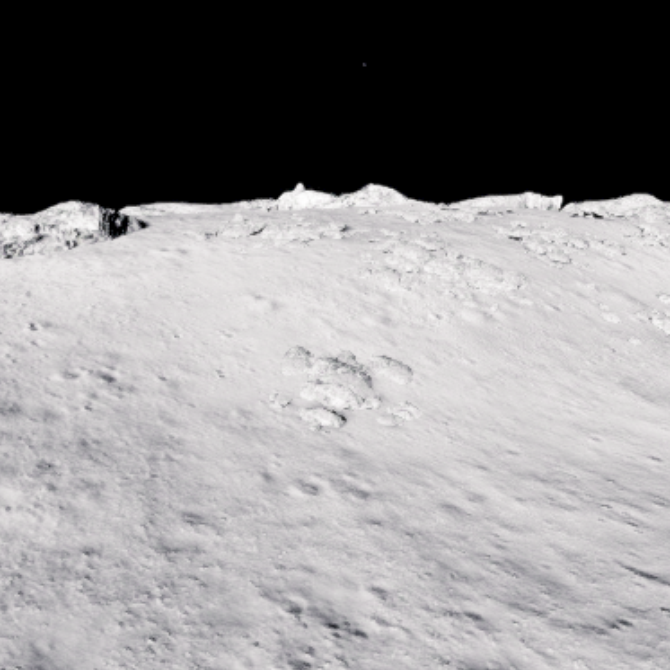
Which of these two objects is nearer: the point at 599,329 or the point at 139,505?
the point at 139,505

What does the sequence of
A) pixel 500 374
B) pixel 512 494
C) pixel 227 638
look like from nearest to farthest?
pixel 227 638
pixel 512 494
pixel 500 374

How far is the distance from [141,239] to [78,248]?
11.0ft

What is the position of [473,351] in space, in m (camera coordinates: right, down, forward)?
(5.31, 0.59, 22.03)

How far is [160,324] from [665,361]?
1994 centimetres

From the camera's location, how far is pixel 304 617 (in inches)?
371

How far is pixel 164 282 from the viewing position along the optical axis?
26.3 m

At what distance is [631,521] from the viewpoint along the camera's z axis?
43.1ft

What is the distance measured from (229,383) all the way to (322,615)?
32.1 ft

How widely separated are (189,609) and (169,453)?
5.34m

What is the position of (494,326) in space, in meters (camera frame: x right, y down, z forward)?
(6.72, -0.41, 24.07)

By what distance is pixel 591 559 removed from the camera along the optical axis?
1156cm

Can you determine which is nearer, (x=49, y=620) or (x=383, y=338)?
(x=49, y=620)

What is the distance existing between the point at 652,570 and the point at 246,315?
16.4 m

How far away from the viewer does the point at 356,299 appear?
2547 cm

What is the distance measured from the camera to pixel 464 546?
1172 centimetres

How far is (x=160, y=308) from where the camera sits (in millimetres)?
23534

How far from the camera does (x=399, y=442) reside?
15.9 m

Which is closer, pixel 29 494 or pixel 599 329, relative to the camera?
pixel 29 494

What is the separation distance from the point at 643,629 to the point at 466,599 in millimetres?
2915

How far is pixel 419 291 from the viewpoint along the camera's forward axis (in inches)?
1046

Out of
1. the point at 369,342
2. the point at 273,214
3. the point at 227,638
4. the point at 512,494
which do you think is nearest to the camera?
the point at 227,638

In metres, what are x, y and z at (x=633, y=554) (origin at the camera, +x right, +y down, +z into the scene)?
(6.10, 4.47, 11.85)
